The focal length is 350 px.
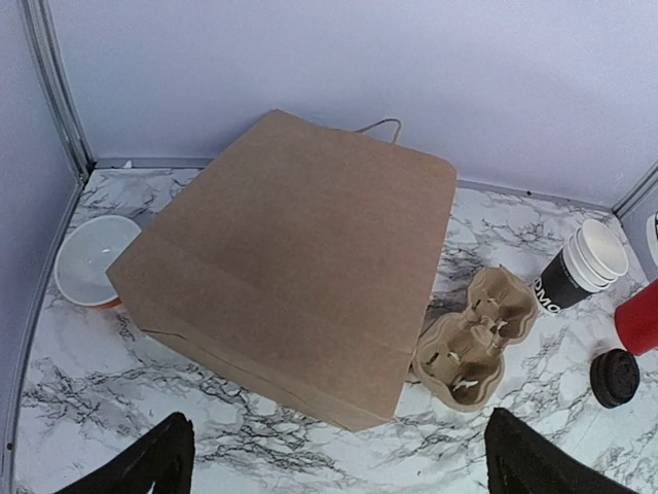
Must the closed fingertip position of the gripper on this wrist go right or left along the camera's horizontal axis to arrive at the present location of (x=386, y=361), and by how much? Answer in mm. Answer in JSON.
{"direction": "right", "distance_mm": 38}

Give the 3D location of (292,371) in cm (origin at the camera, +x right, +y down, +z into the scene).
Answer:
(-3.1, 8.5, 24.1)

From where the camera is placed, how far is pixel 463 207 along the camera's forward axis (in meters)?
0.550

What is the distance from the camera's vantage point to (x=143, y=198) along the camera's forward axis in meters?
0.443

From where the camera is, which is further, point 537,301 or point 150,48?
point 537,301

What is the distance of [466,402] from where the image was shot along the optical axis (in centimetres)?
32.5

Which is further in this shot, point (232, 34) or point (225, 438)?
point (232, 34)

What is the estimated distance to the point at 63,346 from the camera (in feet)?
1.013

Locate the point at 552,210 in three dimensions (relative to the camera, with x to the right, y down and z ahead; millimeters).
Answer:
(439, -88, 606)

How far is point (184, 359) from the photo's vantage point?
0.338 meters

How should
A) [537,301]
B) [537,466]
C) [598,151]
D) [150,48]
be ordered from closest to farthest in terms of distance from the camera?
[537,466] < [150,48] < [537,301] < [598,151]

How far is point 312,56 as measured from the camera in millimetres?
398

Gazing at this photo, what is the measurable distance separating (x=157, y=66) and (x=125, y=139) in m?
0.148

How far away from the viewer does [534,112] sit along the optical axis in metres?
0.479

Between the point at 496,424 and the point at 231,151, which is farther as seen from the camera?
the point at 231,151

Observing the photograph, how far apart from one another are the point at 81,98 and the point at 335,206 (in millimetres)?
427

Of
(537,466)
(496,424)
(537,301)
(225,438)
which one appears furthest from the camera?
(537,301)

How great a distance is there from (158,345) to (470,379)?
0.356 metres

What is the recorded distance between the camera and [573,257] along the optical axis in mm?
378

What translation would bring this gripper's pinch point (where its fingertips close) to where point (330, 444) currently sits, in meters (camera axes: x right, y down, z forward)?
(-0.006, 0.141, 0.226)

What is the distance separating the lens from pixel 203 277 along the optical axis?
27.2 centimetres

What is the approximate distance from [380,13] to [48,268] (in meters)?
0.579

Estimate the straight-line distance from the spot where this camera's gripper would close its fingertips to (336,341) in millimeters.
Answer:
170

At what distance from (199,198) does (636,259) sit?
2.881ft

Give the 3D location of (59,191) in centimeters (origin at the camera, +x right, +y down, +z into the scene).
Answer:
(-44.3, -9.9, 43.0)

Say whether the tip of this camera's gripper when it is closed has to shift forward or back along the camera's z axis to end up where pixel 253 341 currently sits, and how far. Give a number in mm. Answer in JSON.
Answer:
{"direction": "forward", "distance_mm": 156}

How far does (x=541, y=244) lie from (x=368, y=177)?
0.376 m
